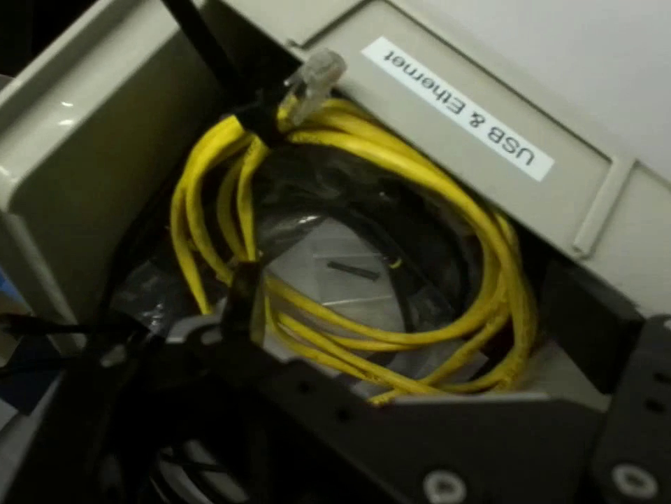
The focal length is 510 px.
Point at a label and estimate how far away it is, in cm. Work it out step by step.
Location: (460, 108)
Endpoints: (369, 43), (547, 172)
Span in the image = √((547 - 369)² + (172 - 43)²) = 220 px
Actual span ≈ 7.0 cm
Distance from the camera = focal length × actual span / span in the image = 510 × 7.0 / 220 = 16.2 cm
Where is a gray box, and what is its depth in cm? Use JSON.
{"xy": [545, 210], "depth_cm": 15.7}
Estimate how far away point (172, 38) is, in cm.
16.0
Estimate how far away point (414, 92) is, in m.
0.161
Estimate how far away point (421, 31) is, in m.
0.170
